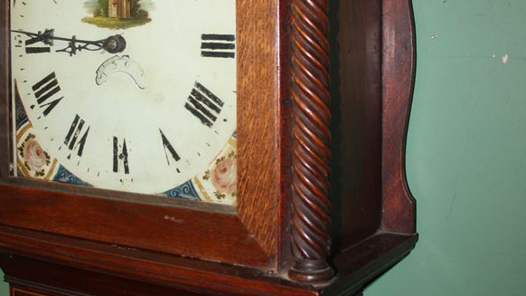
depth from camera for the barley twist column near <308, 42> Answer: Depth: 93.7 cm.
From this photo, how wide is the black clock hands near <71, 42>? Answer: Approximately 2.1 cm.
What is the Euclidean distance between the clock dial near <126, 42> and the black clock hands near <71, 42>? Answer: I'd say 7.3 cm.
